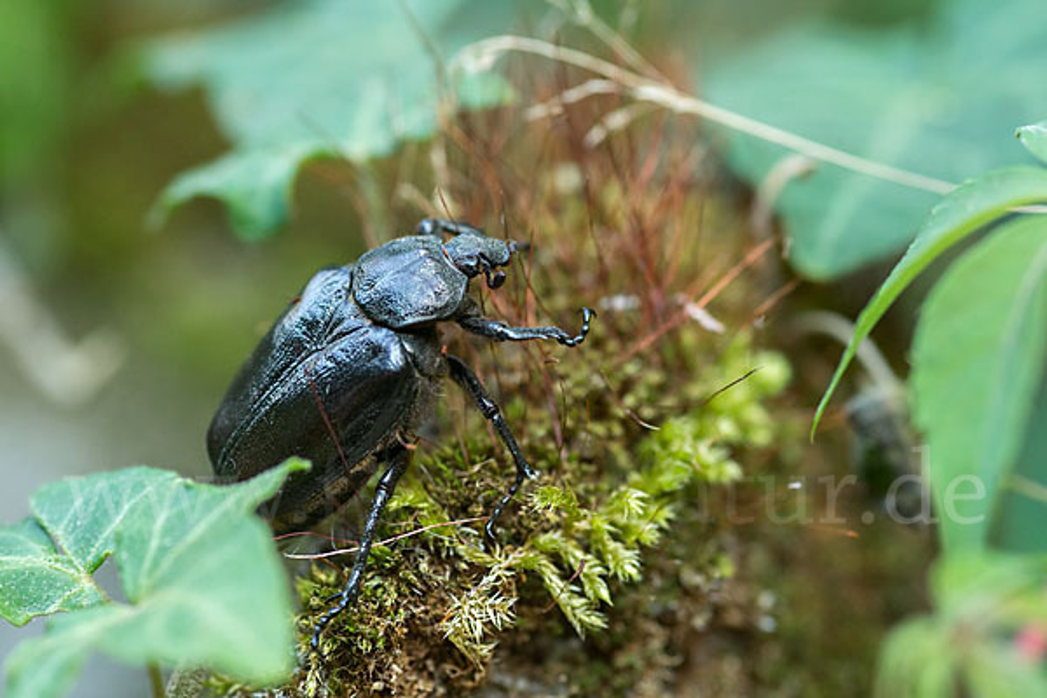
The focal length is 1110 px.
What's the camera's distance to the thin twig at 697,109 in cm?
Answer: 9.4cm
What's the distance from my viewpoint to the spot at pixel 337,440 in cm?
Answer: 8.0cm
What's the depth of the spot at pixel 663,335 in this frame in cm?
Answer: 9.2cm
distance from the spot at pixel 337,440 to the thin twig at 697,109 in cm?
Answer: 4.1cm
